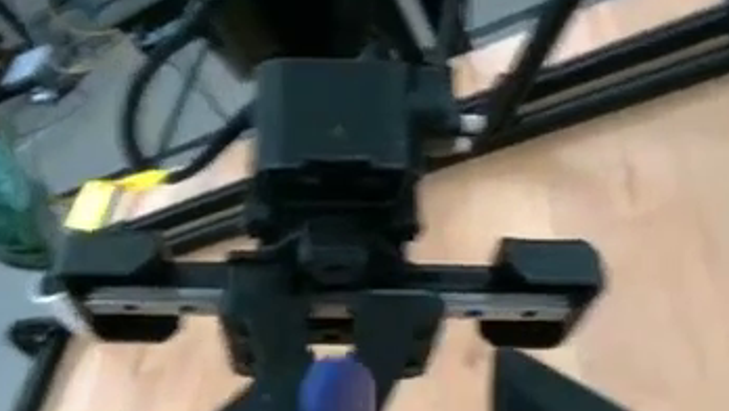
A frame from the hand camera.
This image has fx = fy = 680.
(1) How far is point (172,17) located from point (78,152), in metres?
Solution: They're about 2.833 m apart.
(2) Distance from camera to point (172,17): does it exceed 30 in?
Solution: yep
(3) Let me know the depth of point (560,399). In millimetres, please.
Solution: It's 81 mm away.
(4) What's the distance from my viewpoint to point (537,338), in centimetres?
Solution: Its depth is about 25.2 cm.
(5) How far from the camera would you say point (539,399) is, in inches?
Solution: 3.3 in.
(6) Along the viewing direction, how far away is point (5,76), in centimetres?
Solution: I'd say 472.5 cm.
